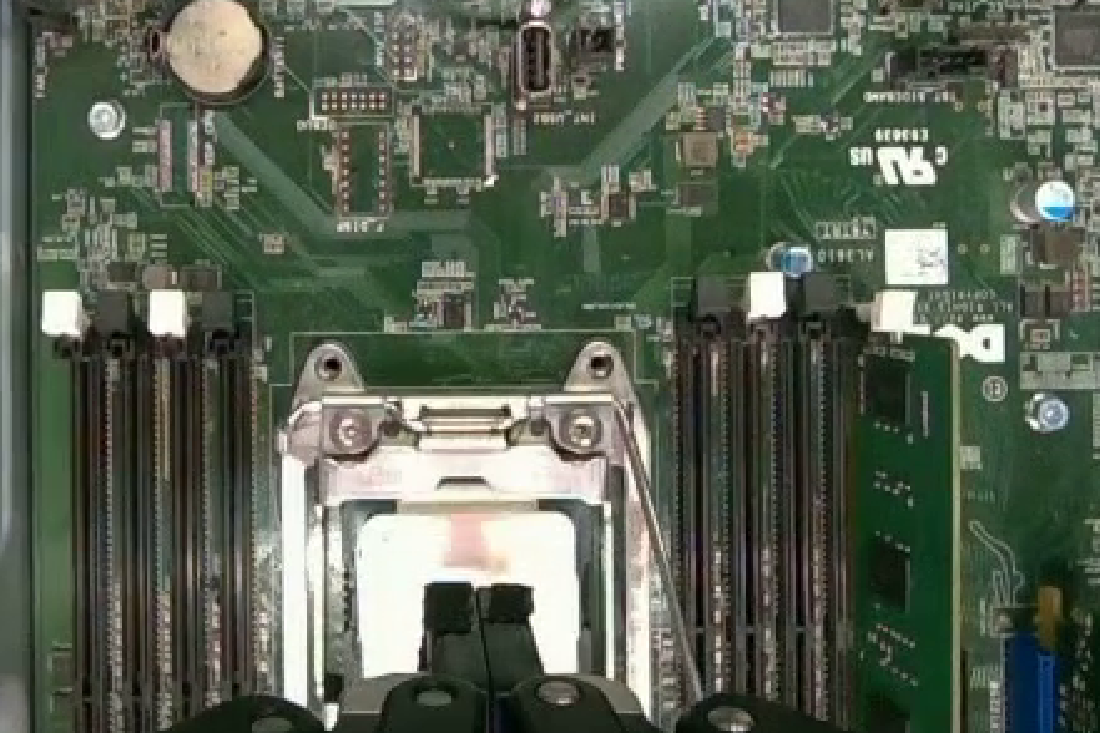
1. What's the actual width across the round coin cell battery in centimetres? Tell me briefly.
I'd estimate 2.3 centimeters.
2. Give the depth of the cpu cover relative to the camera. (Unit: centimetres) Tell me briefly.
Close to 19.9 centimeters.
